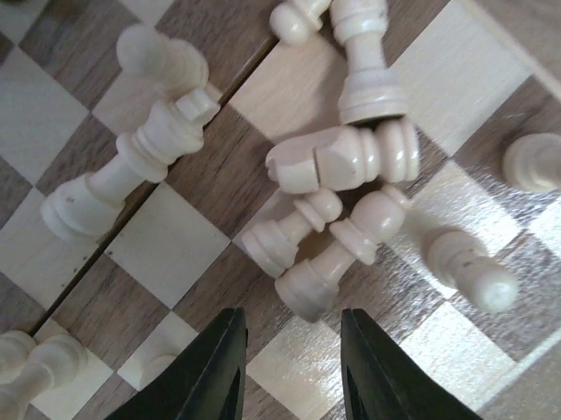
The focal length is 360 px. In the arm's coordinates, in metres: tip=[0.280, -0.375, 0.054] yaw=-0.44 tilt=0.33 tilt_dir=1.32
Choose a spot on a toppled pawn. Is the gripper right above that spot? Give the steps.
Toppled pawn: pixel (271, 242)
Where the gripper would land: (295, 324)
Error right in the picture ≈ -0.005 m
Error up in the picture ≈ 0.023 m
Picture right, in the arm's axes = (cos(yaw), sin(yaw)) = (cos(-0.44), sin(-0.44)) = (0.905, -0.426)
Picture up, in the arm's axes = (-sin(yaw), cos(yaw)) = (0.426, 0.905)
Move = error right · picture right + error up · picture up = -0.005 · (0.905, -0.426) + 0.023 · (0.426, 0.905) = (0.005, 0.023) m
New position = tip + move = (0.280, -0.375) + (0.005, 0.023) = (0.285, -0.352) m
Distance to move = √(0.005² + 0.023²) = 0.024 m
Lined up (within 0.02 m)? 0.024 ≥ 0.02, so no
